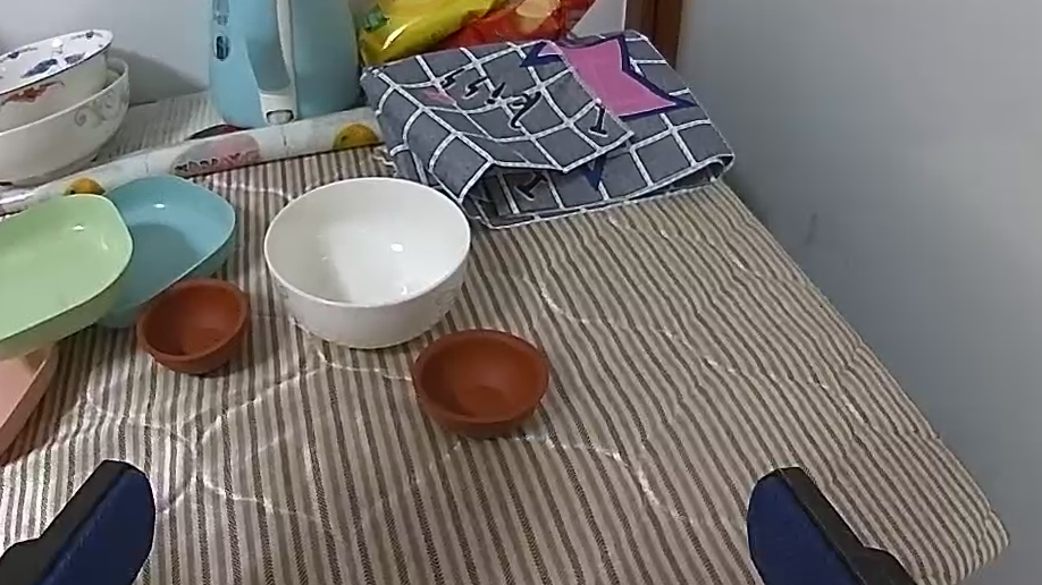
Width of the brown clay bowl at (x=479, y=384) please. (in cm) 7.1 cm
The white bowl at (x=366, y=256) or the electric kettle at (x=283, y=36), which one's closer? the white bowl
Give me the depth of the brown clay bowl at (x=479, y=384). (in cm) 38.4 cm
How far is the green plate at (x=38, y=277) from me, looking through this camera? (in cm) 42.3 cm
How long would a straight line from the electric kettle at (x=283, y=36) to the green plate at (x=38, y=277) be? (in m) 0.266 m
